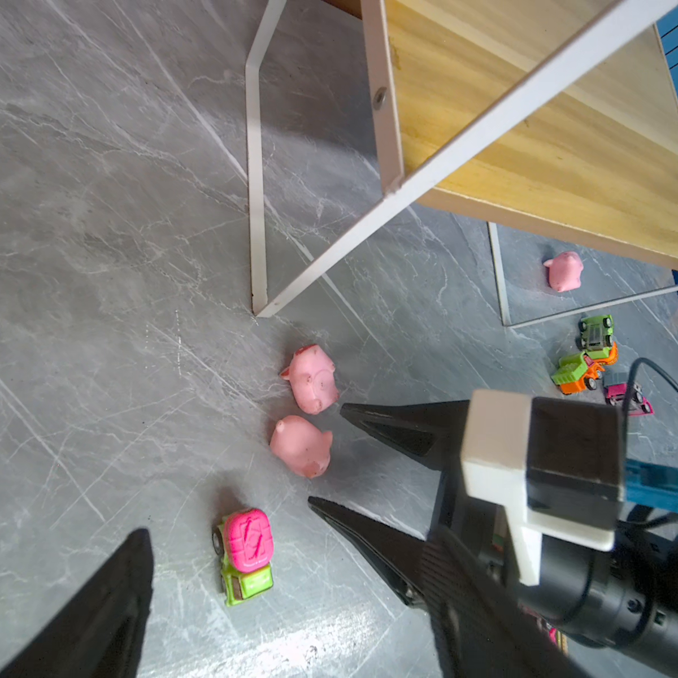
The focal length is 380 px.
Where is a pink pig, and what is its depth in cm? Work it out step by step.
Position in the image: (299, 443)
Edge pixels: (273, 432), (329, 460)
Span in the image = sqrt((329 - 273)^2 + (460 - 432)^2) = 63 px
True span: about 4.2 cm
Depth = focal length * true span / span in the image = 380 * 4.2 / 63 = 25.3 cm
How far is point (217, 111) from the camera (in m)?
0.299
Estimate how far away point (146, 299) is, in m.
0.248
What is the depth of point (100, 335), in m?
0.232
